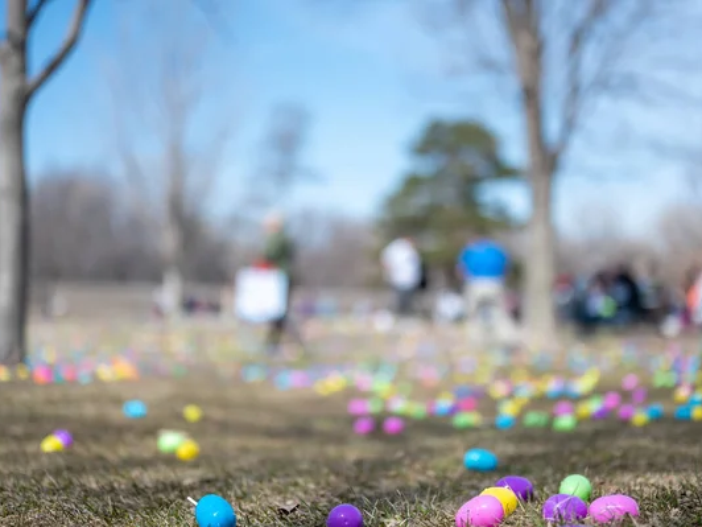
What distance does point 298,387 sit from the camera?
280 inches

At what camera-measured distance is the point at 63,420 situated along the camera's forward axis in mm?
4538

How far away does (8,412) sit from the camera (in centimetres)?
464

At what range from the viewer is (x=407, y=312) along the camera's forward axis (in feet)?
51.6

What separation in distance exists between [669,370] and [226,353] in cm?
538

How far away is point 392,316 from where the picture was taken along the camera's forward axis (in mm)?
17608

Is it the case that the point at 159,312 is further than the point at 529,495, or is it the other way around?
the point at 159,312

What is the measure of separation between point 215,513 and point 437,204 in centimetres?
3659

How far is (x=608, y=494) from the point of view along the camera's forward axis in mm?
2380

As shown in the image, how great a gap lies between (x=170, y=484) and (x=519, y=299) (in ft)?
105

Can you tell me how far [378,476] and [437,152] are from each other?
120ft

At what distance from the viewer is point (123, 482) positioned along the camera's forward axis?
3019 millimetres

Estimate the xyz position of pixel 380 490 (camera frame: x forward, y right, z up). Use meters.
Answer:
(2.89, 0.11, -0.82)

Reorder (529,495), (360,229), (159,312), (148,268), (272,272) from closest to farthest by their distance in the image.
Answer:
(529,495)
(272,272)
(159,312)
(148,268)
(360,229)

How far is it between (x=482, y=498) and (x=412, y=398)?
4.33 metres

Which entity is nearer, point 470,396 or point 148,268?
point 470,396

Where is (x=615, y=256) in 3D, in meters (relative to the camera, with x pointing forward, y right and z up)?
(64.53, 21.35, 0.53)

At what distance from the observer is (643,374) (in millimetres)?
7566

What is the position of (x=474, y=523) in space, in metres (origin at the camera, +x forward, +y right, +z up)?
(2.13, 0.33, -0.69)

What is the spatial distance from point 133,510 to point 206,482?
54cm

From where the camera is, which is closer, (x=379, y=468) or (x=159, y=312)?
(x=379, y=468)

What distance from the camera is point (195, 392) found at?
629 cm

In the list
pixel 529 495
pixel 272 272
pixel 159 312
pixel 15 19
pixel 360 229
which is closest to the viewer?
pixel 529 495
